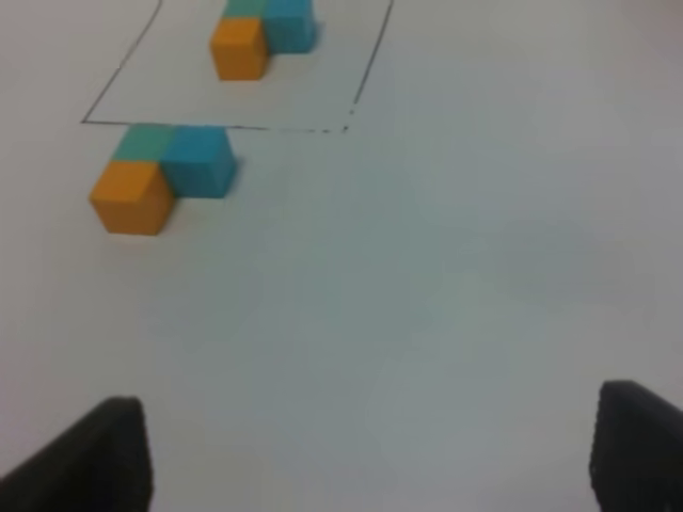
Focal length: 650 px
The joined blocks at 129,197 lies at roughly 46.1 cm from the camera.
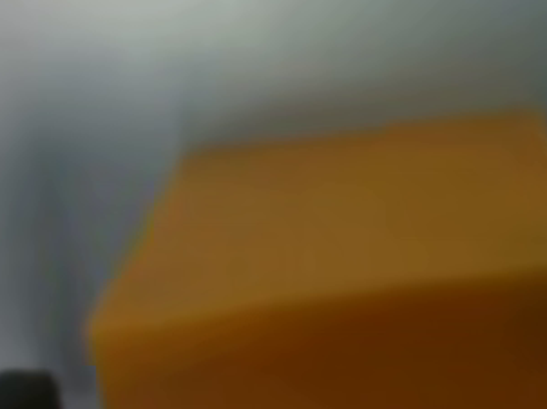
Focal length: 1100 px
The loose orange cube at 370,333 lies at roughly 8.9 cm from the camera.
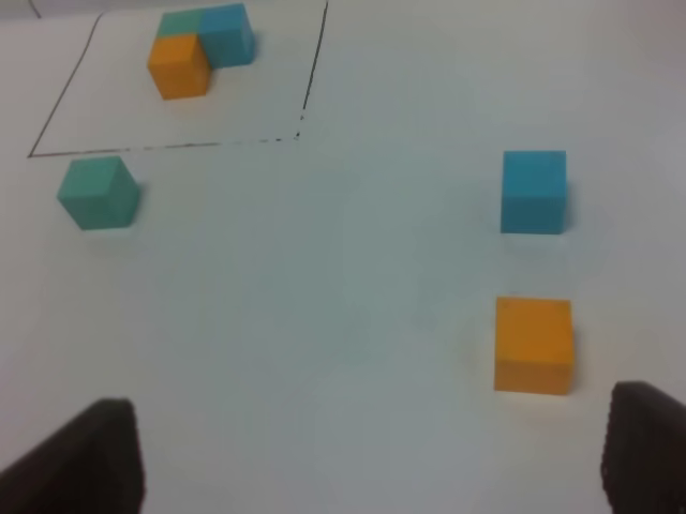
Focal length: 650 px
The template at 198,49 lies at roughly 57.8 cm from the camera.
